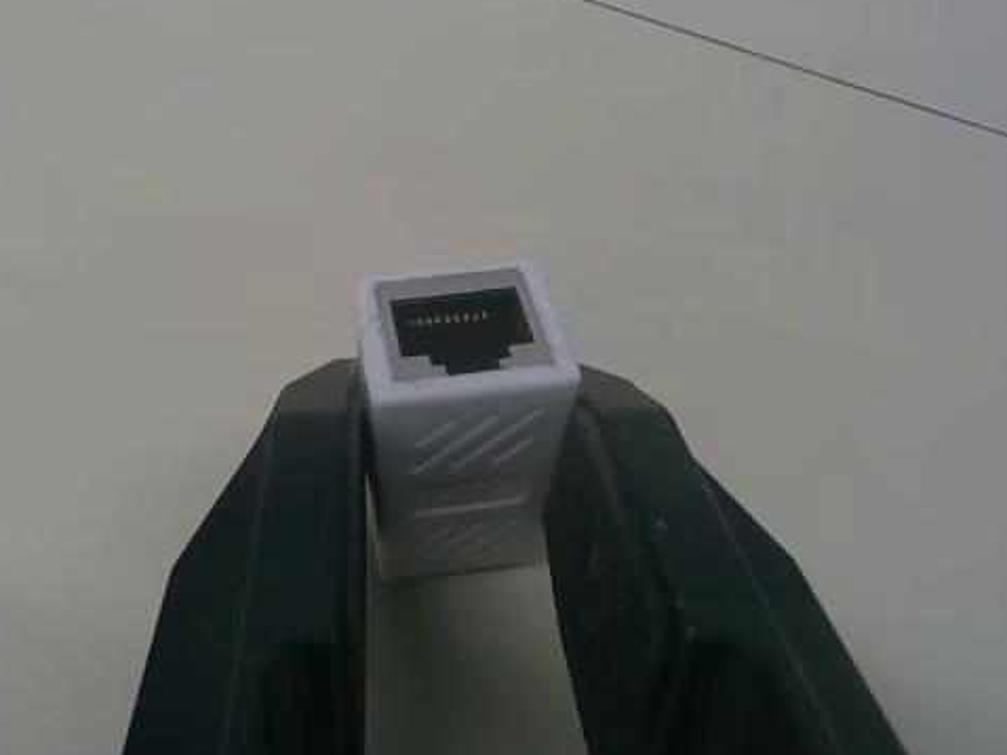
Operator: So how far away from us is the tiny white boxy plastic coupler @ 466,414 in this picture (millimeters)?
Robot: Measured from the camera, the tiny white boxy plastic coupler @ 466,414 is 81mm away.
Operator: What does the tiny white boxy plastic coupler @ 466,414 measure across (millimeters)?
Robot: From the image, the width of the tiny white boxy plastic coupler @ 466,414 is estimated at 19mm.
